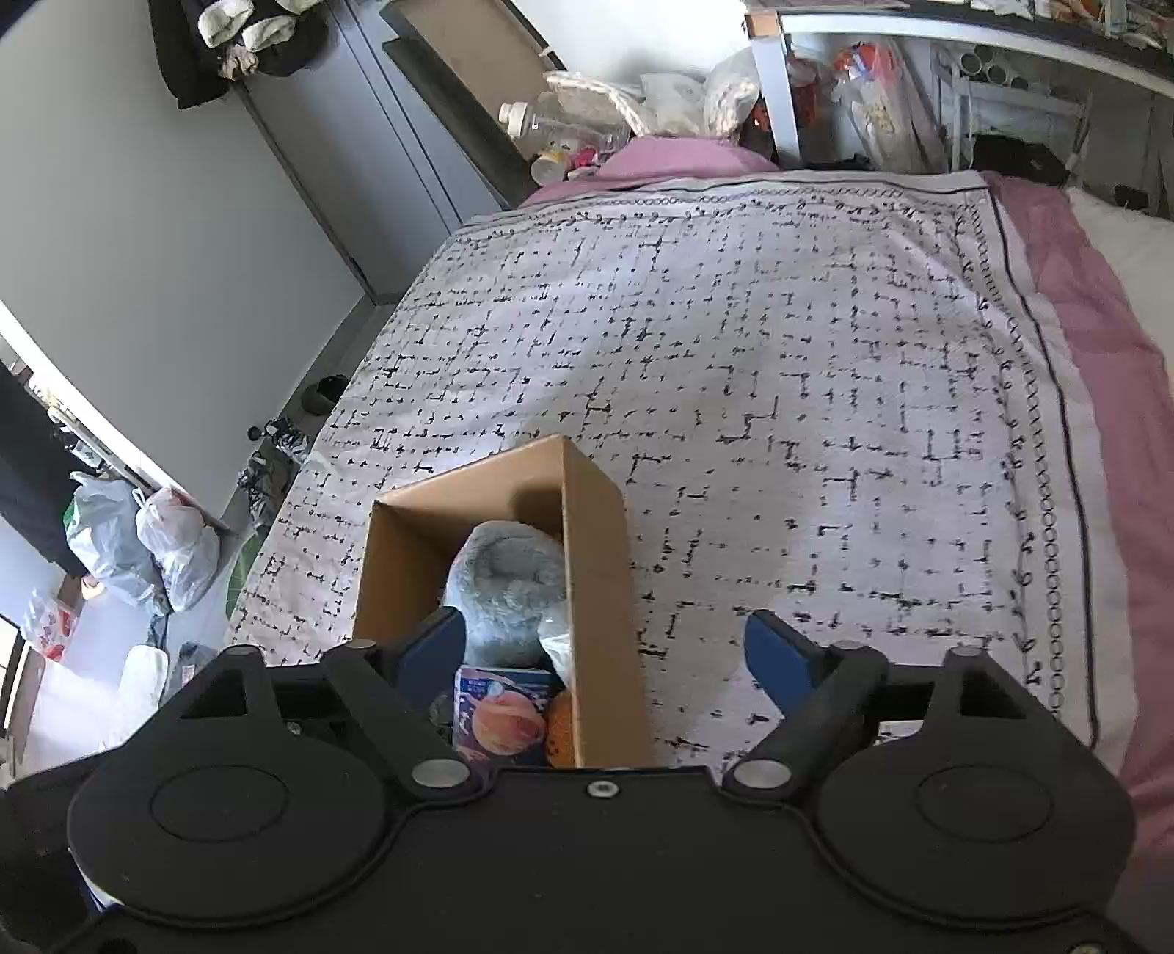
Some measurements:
If both sat the same distance from one lamp, which of the white bag at pixel column 185, row 548 or the plush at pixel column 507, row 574 would cast the smaller shadow? Answer: the plush
Compared with the white bag at pixel column 185, row 548, is the plush the object that calls for a wider grip from the robot hand? Answer: no
